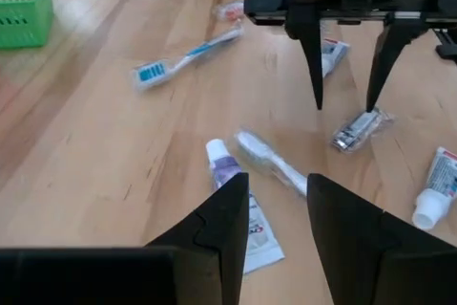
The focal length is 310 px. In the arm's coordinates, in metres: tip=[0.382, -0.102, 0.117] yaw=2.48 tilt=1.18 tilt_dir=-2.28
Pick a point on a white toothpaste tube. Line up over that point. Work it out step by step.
White toothpaste tube: pixel (453, 171)
Going straight down, the gripper lands: below the image
Offset right in the image ≈ 0.177 m
Offset up in the image ≈ 0.108 m
Image right, in the arm's axes = (cos(yaw), sin(yaw)) = (cos(2.48), sin(2.48)) = (-0.789, 0.614)
Image up, in the arm's axes = (-sin(yaw), cos(yaw)) = (-0.614, -0.789)
Move = offset right × image right + offset up × image up = 0.177 × (-0.789, 0.614) + 0.108 × (-0.614, -0.789) = (-0.206, 0.023) m
Goal = tip + move = (0.382, -0.102) + (-0.206, 0.023) = (0.176, -0.079) m
Distance to move = √((-0.206)² + 0.023²) = 0.207 m
Lined up before moving (within 0.02 m)? 0.207 ≥ 0.02, so no
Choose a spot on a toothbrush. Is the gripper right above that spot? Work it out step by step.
Toothbrush: pixel (152, 74)
Going straight down, the gripper lands: below the image
Offset right in the image ≈ -0.102 m
Offset up in the image ≈ 0.206 m
Image right, in the arm's axes = (cos(yaw), sin(yaw)) = (cos(2.48), sin(2.48)) = (-0.789, 0.614)
Image up, in the arm's axes = (-sin(yaw), cos(yaw)) = (-0.614, -0.789)
Move = offset right × image right + offset up × image up = -0.102 × (-0.789, 0.614) + 0.206 × (-0.614, -0.789) = (-0.046, -0.225) m
Goal = tip + move = (0.382, -0.102) + (-0.046, -0.225) = (0.336, -0.327) m
Distance to move = √((-0.046)² + (-0.225)²) = 0.230 m
Lined up (within 0.02 m)? 0.230 ≥ 0.02, so no
